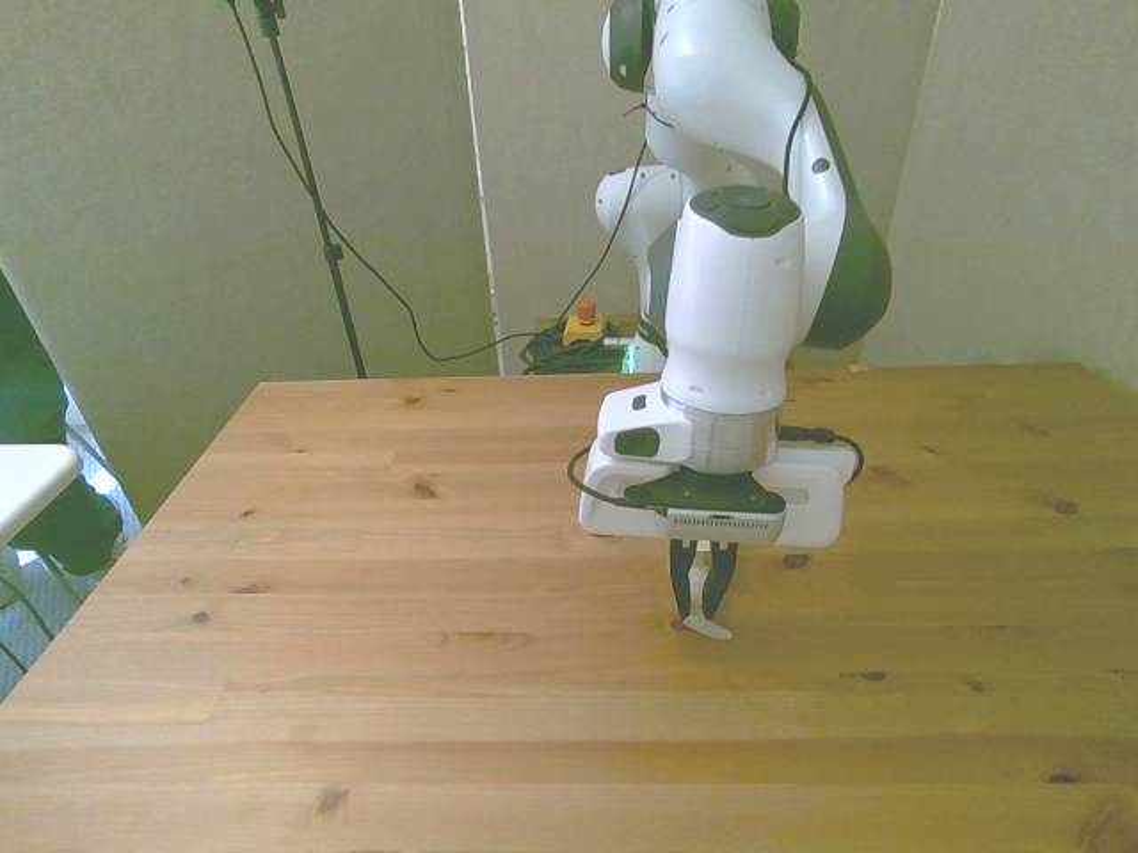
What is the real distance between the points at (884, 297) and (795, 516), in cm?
17.1
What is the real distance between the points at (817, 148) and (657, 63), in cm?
16.6
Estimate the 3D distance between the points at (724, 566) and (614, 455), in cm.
14.2
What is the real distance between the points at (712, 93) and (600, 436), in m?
0.323
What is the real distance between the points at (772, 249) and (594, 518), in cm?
23.7
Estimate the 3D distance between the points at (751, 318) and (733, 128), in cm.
27.3
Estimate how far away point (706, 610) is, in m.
0.577
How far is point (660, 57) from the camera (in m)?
0.609
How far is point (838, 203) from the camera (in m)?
0.530
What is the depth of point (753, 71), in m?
0.577
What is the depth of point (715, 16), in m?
0.589
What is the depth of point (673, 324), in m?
0.454
